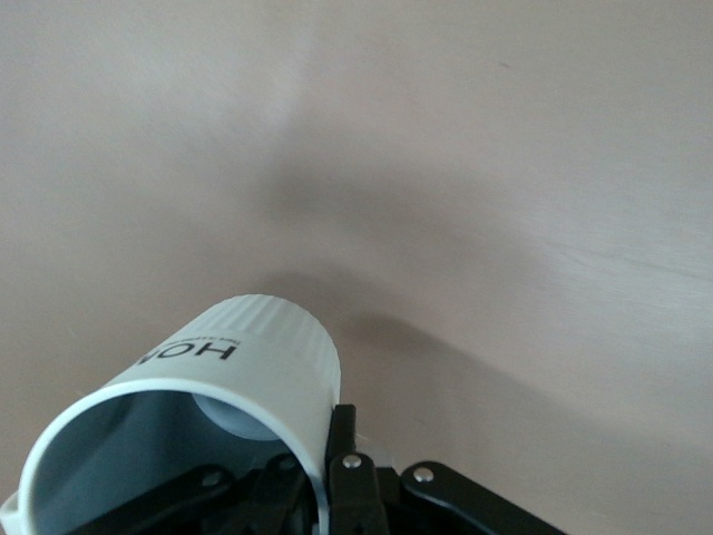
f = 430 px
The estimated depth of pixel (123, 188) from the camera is two hundred eighty-seven millimetres.
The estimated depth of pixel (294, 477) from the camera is one hundred eleven millimetres.
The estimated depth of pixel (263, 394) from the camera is one hundred sixteen millimetres.
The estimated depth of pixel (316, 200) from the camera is two hundred fifty-four millimetres.
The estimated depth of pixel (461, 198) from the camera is two hundred thirty-two millimetres.
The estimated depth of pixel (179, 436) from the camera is one hundred eighty millimetres.
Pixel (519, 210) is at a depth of two hundred twenty-five millimetres.
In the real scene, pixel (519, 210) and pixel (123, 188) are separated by two hundred fifty-one millimetres, point to point.
